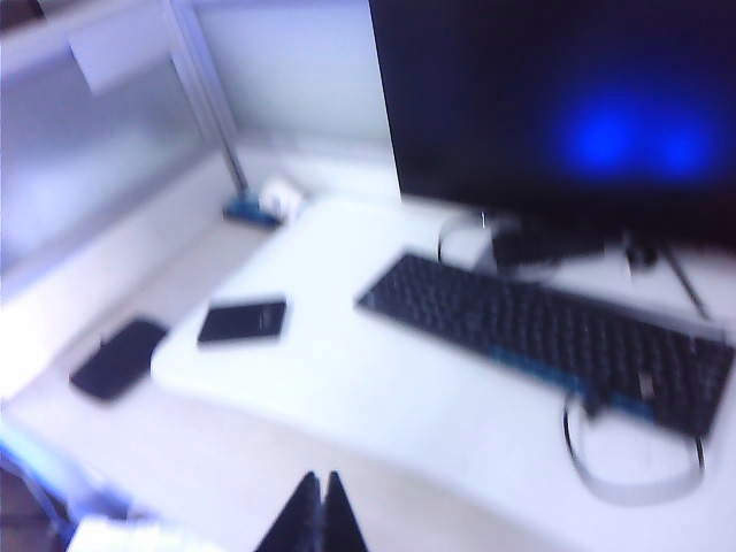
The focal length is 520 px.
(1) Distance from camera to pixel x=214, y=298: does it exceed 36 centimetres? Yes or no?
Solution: Yes.
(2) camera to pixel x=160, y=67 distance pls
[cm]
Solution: 93.3
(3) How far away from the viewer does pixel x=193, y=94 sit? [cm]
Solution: 99.2
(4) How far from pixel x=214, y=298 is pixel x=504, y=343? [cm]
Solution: 45.4
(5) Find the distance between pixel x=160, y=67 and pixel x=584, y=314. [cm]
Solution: 81.5
